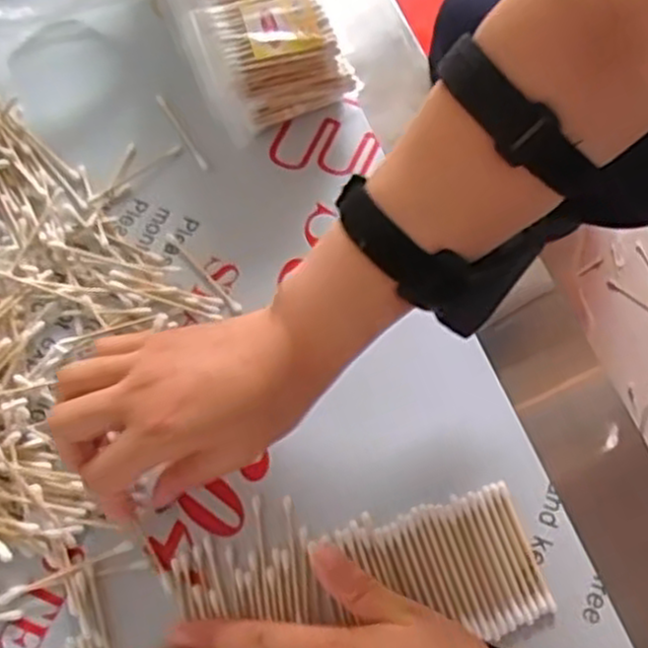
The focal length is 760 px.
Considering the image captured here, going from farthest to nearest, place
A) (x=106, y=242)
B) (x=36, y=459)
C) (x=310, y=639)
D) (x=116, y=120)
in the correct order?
(x=116, y=120) → (x=106, y=242) → (x=36, y=459) → (x=310, y=639)

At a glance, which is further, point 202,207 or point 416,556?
point 202,207

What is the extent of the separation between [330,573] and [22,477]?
18.1cm

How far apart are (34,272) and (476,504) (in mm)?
299

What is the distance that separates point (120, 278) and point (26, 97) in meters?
0.160

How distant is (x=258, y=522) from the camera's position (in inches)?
17.06

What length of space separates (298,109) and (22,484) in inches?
11.19

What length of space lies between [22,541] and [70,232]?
0.604 feet

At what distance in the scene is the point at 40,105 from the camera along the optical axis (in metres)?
0.541

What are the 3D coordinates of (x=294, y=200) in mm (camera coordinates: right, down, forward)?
(-18, -83, 505)

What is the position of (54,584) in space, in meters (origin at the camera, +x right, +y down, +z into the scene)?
(-0.139, 0.135, 0.433)

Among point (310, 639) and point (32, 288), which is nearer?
point (310, 639)

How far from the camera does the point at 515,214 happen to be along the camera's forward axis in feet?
1.125

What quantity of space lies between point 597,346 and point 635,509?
21.0 cm

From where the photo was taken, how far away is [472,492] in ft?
1.397

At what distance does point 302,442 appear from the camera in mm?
444

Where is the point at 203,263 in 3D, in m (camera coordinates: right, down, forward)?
(-0.074, -0.040, 0.492)

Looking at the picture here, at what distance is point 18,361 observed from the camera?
1.545ft

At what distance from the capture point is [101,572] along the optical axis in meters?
0.429

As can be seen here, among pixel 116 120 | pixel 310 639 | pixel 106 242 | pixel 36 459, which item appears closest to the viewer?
pixel 310 639

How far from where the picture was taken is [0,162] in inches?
19.88

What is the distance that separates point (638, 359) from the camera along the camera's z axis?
90.4cm
